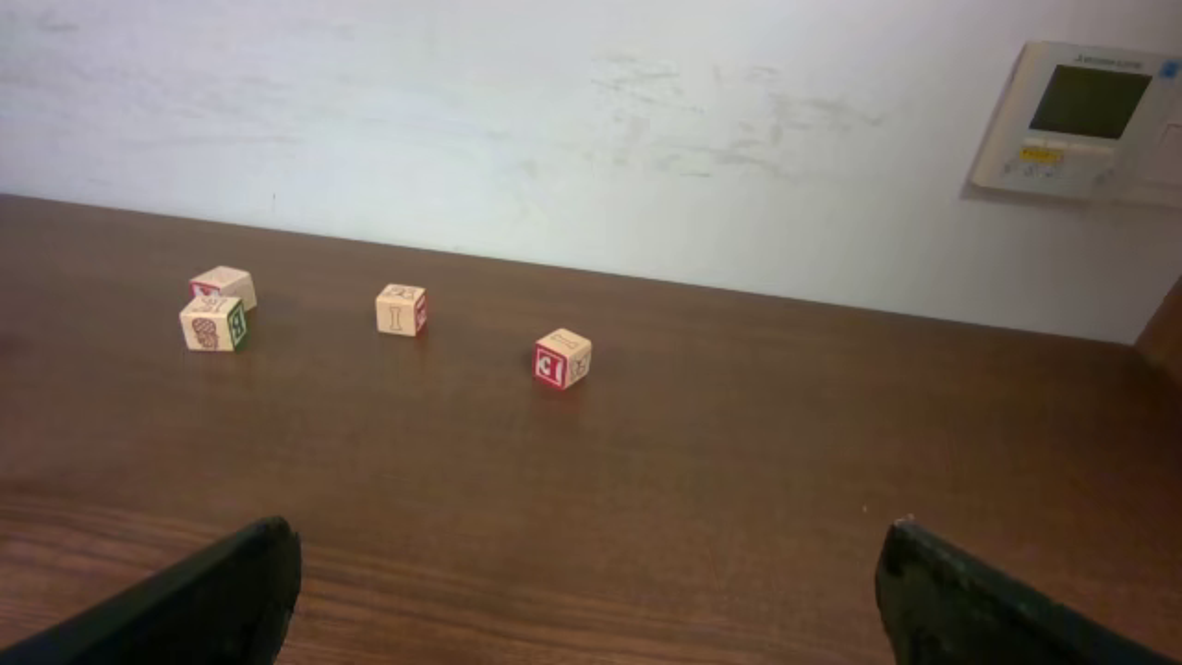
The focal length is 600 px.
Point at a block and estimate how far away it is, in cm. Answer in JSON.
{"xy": [564, 348], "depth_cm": 42.9}
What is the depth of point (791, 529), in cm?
34.1
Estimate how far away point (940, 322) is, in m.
0.622
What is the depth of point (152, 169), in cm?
61.9
